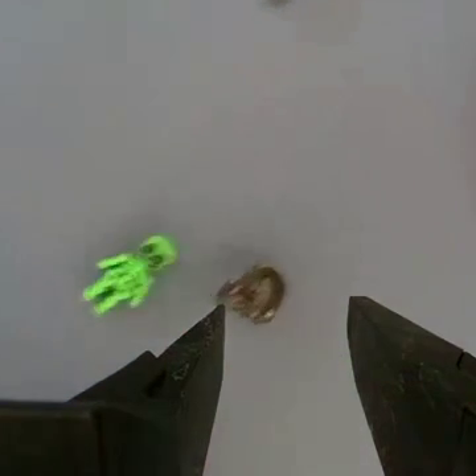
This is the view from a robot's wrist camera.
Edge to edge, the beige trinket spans 0.8 inches.
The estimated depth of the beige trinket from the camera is 6.0 inches.
